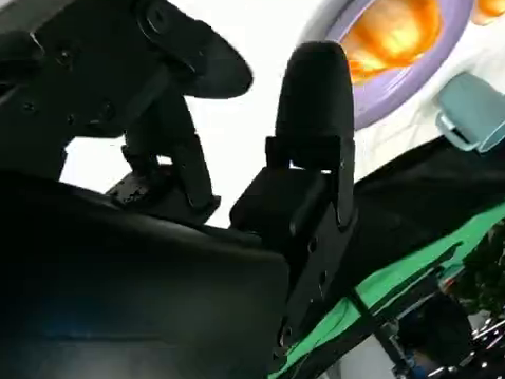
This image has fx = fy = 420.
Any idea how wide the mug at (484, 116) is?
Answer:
117 millimetres
